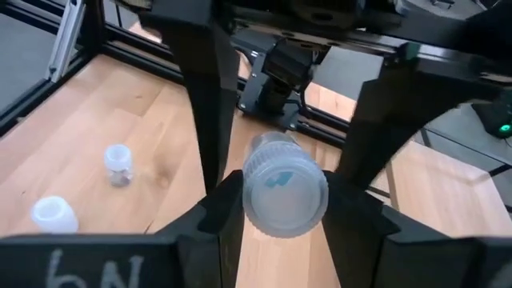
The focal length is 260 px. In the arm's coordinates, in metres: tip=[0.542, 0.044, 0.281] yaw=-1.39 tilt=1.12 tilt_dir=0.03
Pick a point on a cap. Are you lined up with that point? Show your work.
Cap: pixel (285, 196)
Going straight down, the gripper lands at: (280, 188)
Error right in the image ≈ -0.002 m
Error up in the image ≈ -0.010 m
Image right, in the arm's axes = (cos(yaw), sin(yaw)) = (cos(-1.39), sin(-1.39)) = (0.180, -0.984)
Image up, in the arm's axes = (-sin(yaw), cos(yaw)) = (0.984, 0.180)
Move = error right × image right + error up × image up = -0.002 × (0.180, -0.984) + (-0.010) × (0.984, 0.180) = (-0.010, 0.000) m
Goal = tip + move = (0.542, 0.044) + (-0.010, 0.000) = (0.532, 0.044) m
Distance to move = √((-0.010)² + 0.000²) = 0.010 m
Lined up (within 0.02 m)? 0.010 < 0.02, so yes
